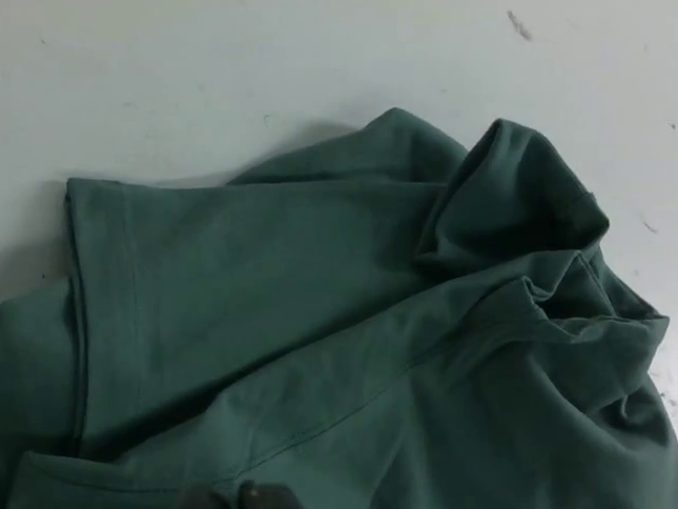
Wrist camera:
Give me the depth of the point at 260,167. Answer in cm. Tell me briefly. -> The depth is 44.3 centimetres.
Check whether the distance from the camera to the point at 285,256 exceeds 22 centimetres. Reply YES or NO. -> YES
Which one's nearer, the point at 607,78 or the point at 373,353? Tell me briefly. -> The point at 373,353 is the nearer one.
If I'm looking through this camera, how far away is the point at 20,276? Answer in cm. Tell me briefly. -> Its depth is about 38.5 centimetres.
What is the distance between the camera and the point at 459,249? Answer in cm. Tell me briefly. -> Depth: 43.5 centimetres.
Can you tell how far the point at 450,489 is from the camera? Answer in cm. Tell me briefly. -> Its depth is about 41.8 centimetres.
